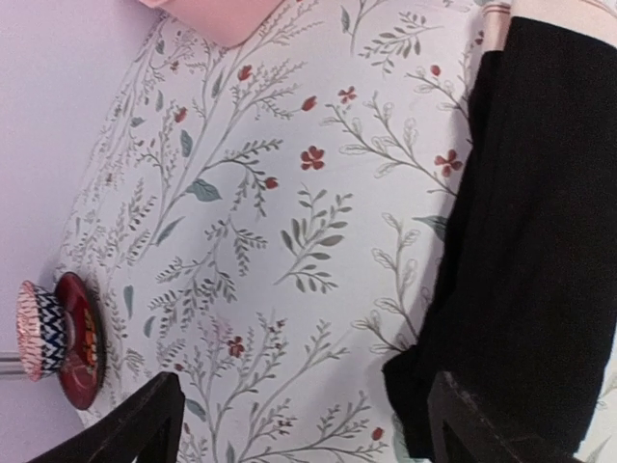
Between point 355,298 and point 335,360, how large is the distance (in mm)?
36

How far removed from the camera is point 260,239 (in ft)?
0.666

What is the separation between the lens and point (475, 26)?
15.4 cm

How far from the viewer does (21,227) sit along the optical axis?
319mm

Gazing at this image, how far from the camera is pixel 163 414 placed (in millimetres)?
79

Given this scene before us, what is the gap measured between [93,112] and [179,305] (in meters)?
0.295

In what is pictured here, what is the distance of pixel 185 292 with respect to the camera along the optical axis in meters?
0.230

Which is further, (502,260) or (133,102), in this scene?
(133,102)

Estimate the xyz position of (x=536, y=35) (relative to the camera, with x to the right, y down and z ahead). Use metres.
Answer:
(0.111, -0.092, 0.112)

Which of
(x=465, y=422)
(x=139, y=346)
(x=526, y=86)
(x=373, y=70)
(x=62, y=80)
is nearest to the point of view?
(x=465, y=422)

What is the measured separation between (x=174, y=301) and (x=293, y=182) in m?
0.131

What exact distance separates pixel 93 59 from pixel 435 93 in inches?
15.33

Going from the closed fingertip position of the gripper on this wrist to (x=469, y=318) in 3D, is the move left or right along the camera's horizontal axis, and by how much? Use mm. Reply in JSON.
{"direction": "right", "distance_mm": 68}

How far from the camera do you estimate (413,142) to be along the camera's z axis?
165mm

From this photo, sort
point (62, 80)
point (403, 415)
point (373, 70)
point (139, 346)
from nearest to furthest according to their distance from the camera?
point (403, 415) → point (373, 70) → point (139, 346) → point (62, 80)

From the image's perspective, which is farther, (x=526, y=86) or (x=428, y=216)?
(x=428, y=216)

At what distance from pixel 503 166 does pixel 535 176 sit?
1.5 centimetres

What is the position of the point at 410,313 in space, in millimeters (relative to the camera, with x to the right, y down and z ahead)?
(51, 43, 153)

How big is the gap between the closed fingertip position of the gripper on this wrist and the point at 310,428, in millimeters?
97

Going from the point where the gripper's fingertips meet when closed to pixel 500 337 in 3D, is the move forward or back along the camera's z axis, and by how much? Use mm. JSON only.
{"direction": "forward", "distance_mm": 20}

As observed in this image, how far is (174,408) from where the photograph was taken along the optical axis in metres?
0.087

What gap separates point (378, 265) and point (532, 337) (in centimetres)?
8.4

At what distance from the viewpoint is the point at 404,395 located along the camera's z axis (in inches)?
5.46

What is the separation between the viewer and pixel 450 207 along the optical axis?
5.94 inches

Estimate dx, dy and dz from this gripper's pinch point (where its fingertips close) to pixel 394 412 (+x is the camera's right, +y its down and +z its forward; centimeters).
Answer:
(4.5, 4.2, 5.2)

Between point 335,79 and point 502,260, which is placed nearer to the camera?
point 502,260

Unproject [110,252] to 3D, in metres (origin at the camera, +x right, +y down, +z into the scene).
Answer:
(-0.199, 0.026, 0.294)
